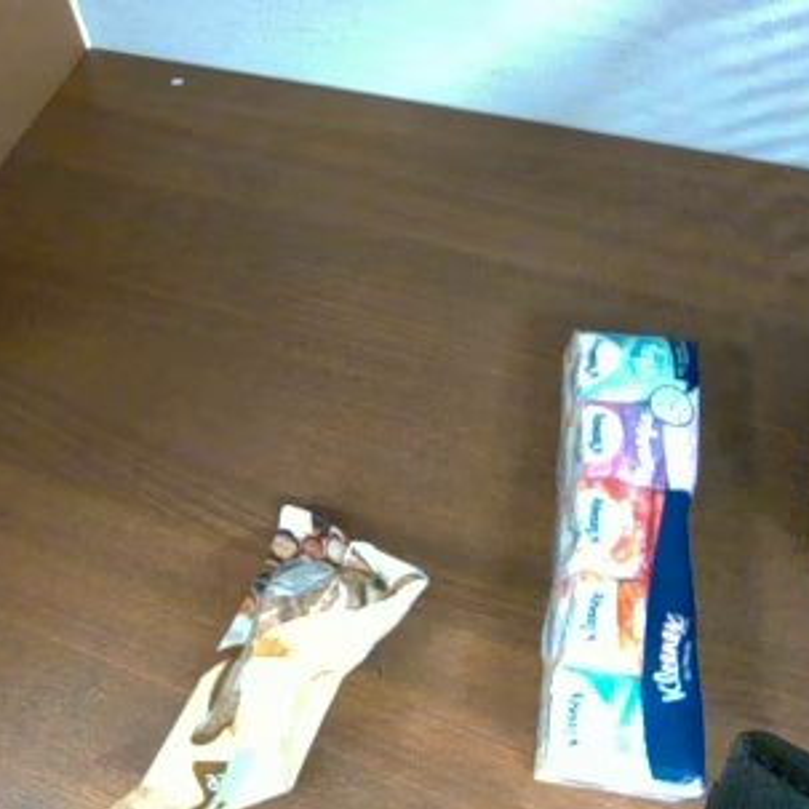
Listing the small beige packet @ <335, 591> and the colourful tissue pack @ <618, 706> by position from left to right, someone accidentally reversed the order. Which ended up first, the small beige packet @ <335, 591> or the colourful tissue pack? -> the colourful tissue pack
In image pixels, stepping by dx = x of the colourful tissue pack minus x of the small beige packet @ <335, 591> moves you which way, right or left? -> right
